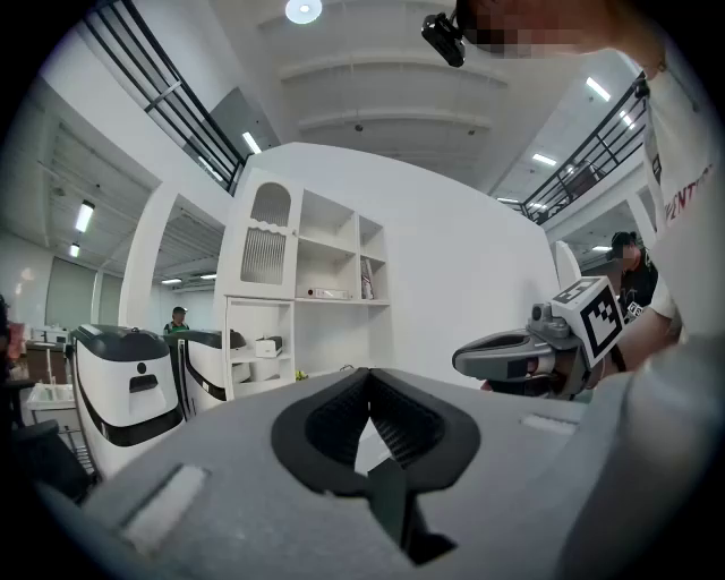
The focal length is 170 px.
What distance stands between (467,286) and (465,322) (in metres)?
0.283

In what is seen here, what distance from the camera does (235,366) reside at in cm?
108.8

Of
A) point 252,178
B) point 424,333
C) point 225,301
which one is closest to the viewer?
point 225,301

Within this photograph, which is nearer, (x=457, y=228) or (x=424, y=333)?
(x=424, y=333)

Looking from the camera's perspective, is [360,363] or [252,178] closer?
[252,178]

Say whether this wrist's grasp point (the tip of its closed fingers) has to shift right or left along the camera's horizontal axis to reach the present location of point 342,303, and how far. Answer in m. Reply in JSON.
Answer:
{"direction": "left", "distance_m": 0.128}

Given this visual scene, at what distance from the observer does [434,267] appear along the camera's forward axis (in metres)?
1.265

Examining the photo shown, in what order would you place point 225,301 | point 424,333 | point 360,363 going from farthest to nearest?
point 360,363 → point 424,333 → point 225,301

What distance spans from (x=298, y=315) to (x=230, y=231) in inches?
54.53

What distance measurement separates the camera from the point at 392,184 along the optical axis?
5.248ft

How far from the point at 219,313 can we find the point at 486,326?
245.0 centimetres

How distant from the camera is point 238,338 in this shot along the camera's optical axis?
121.0 cm

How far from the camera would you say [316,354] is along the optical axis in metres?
1.347

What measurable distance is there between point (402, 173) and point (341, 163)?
2.430 feet

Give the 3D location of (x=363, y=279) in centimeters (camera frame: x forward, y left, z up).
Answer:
(107.6, 0.8, 5.0)

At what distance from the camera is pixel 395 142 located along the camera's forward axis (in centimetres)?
337.4

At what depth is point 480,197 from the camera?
149.9 cm

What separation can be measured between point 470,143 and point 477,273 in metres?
4.041

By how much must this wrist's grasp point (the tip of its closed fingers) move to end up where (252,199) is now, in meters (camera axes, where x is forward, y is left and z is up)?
(0.546, 0.525, 0.457)

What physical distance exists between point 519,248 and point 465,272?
2.416 feet

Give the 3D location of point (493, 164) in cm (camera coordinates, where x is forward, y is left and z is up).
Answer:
(319.2, -329.7, 313.7)

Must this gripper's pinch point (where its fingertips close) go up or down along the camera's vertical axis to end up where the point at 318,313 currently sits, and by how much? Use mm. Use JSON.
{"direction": "down", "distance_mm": 171}

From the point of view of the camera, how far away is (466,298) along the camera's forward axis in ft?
3.868

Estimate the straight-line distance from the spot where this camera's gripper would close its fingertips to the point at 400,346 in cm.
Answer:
110.1

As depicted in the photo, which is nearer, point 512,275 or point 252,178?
point 252,178

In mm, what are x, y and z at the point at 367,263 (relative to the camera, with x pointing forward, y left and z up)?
(1121, -21, 158)

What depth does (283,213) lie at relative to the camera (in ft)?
2.499
